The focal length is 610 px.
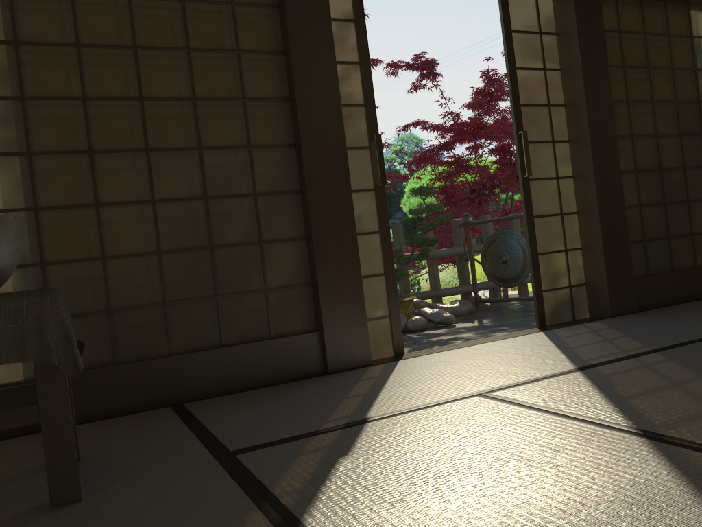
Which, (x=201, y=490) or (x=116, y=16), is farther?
(x=116, y=16)

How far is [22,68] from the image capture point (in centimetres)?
274

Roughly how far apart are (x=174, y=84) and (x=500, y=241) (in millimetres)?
4014

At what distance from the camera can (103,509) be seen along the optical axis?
5.21ft

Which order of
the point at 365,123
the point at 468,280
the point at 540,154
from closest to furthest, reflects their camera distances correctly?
the point at 365,123
the point at 540,154
the point at 468,280

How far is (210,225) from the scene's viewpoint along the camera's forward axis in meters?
3.05

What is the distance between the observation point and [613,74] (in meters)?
4.29

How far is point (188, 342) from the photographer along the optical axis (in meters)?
2.99

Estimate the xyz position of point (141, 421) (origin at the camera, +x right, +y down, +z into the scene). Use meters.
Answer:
(-0.89, 0.67, 2.57)

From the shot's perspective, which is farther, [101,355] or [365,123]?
[365,123]

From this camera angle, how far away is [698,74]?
467 cm

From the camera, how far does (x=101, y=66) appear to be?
9.46ft

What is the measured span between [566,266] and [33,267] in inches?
128

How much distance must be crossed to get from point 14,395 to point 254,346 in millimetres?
1237

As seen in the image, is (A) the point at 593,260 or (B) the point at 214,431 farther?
(A) the point at 593,260

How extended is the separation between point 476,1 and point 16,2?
9429 millimetres

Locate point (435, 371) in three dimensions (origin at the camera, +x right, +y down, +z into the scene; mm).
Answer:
(404, 515, 2898)

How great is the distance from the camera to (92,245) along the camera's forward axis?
9.28 ft

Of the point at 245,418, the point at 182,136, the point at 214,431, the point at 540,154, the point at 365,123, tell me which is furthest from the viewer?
the point at 540,154

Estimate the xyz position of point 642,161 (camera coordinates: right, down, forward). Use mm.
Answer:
(2095, -731, 4367)

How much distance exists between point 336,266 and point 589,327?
1.63 meters

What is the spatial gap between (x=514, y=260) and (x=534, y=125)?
86.7 inches

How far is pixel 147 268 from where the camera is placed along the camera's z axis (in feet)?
9.59
